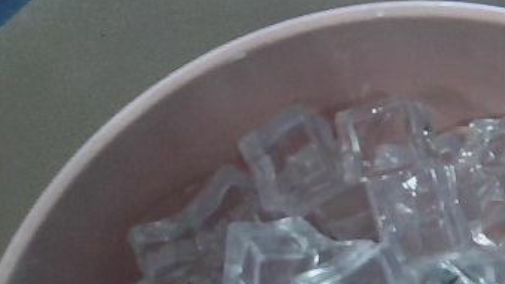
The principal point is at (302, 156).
Prompt: Output the position of the ice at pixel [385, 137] relative to the camera: x, y, z in cm, axes x right, y down, z forward.
Response: (2.3, -0.5, 19.2)

